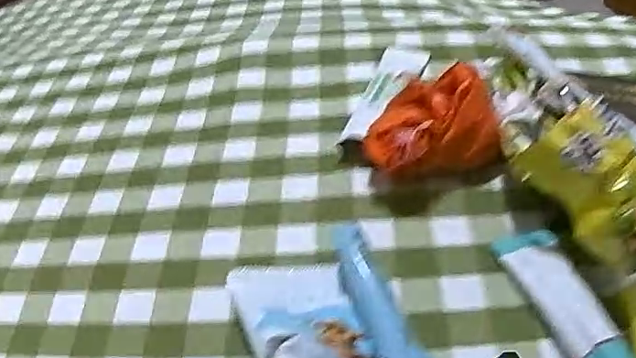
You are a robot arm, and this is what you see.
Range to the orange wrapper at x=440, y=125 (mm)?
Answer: 202
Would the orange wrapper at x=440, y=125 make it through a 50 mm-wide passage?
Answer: Yes
